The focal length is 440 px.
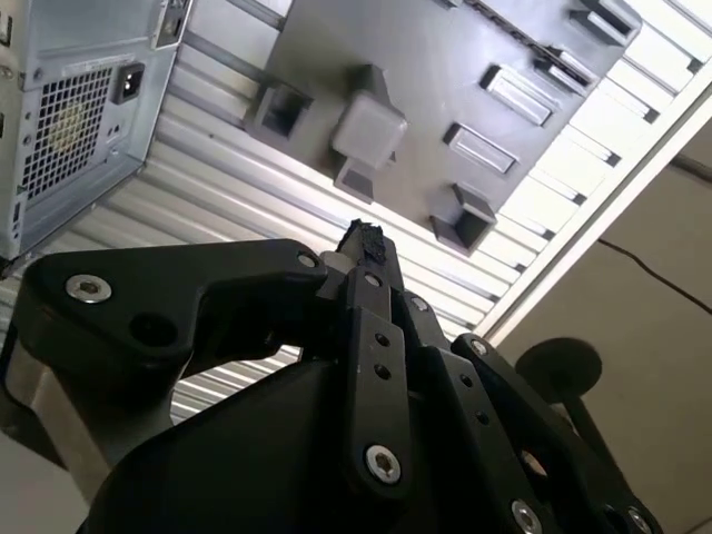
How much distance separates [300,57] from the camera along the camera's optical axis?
1.028 feet

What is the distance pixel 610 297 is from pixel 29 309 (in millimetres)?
1601

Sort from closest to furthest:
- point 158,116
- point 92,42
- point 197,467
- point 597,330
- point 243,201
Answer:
point 197,467 < point 92,42 < point 158,116 < point 243,201 < point 597,330

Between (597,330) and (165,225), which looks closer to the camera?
(165,225)

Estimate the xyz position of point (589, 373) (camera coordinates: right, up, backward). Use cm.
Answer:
(83.0, -38.0, -154.8)

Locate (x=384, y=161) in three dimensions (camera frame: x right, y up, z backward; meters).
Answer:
(0.014, 0.050, -0.213)

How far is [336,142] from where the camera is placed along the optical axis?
20.7 cm

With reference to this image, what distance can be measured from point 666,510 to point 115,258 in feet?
9.165

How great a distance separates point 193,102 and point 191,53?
0.035m

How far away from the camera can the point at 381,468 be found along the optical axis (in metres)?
0.062

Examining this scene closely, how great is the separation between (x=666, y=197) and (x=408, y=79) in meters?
1.231

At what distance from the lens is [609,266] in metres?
1.343

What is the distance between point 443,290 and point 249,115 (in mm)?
235

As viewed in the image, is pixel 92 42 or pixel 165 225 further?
pixel 165 225

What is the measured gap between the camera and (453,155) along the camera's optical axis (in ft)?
1.137

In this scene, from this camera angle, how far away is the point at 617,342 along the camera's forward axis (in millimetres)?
1508

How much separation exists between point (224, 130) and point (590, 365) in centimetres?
157.8

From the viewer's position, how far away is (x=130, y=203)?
0.376 metres

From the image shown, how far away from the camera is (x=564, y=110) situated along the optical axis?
32.7 centimetres

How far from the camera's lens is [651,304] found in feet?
4.660

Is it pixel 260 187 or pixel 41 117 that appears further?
pixel 260 187

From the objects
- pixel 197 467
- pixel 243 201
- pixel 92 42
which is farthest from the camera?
pixel 243 201

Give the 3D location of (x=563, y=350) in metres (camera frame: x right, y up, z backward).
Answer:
(0.716, -0.292, -1.502)
